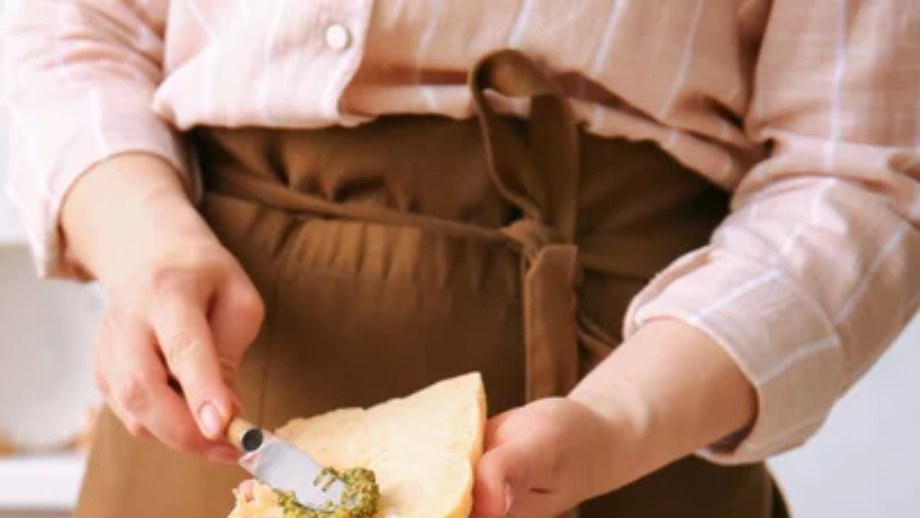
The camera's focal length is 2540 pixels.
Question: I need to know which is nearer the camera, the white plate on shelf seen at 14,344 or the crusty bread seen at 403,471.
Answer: The crusty bread

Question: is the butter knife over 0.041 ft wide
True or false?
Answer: True

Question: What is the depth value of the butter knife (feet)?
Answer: 4.2 ft

